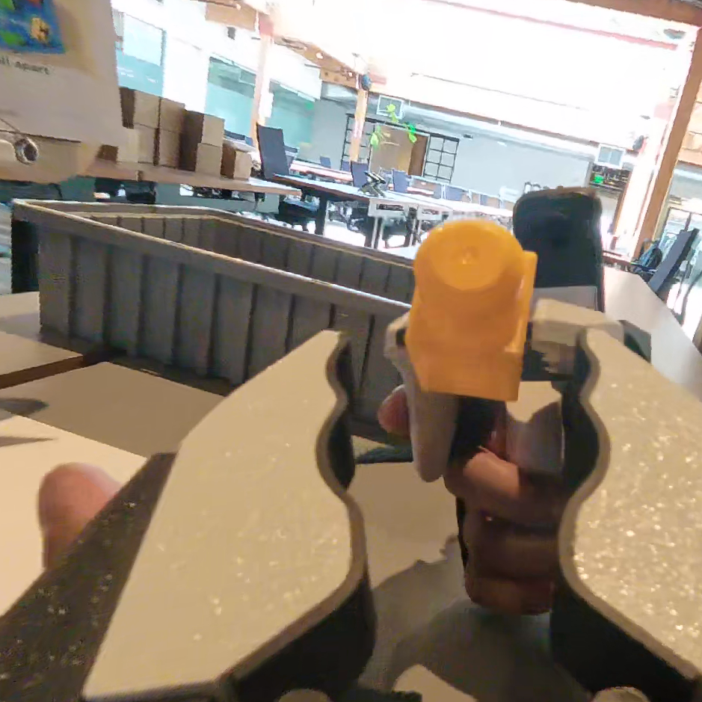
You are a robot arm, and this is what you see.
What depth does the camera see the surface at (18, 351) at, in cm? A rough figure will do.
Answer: 52 cm
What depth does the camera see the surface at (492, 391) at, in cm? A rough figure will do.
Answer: 16 cm
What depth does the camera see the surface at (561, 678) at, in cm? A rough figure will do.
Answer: 24 cm
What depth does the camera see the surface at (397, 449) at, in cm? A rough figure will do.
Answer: 44 cm
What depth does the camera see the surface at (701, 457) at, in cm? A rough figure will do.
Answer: 9 cm
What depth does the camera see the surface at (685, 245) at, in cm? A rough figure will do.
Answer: 213 cm
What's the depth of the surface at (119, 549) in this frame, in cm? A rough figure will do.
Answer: 8 cm
